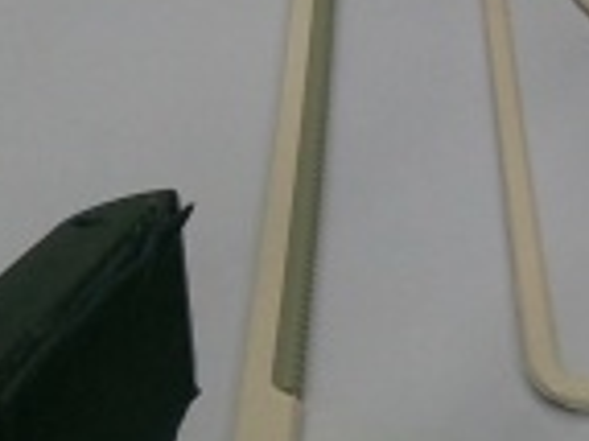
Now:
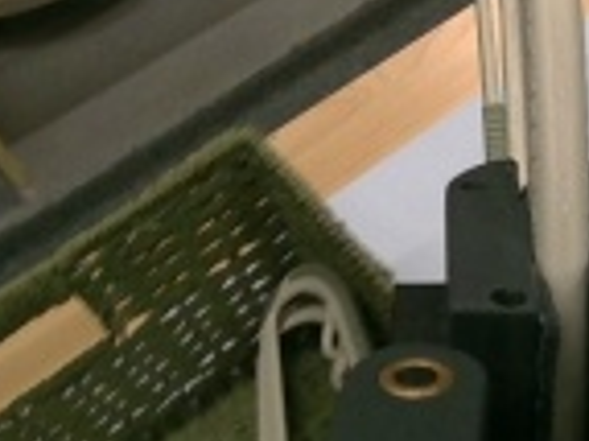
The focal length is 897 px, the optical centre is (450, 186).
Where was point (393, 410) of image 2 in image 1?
on the gripper
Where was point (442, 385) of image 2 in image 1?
on the gripper
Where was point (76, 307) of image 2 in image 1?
out of view
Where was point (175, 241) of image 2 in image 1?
out of view
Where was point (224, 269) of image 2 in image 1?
out of view
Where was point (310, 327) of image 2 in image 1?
out of view
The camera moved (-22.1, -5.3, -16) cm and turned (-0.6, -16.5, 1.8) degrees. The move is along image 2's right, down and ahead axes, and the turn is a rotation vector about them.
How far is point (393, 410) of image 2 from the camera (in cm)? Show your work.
In image 1: it moves with the camera, so can't triangulate
Depth ~ 6.9 cm
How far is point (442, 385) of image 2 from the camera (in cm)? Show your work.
In image 1: it moves with the camera, so can't triangulate
Depth ~ 7.2 cm
